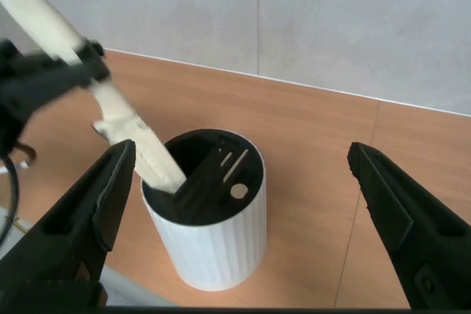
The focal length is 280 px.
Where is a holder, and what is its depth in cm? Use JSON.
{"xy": [206, 235], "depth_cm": 29.5}
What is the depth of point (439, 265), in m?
0.07
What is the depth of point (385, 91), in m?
0.66
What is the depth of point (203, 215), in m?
0.30
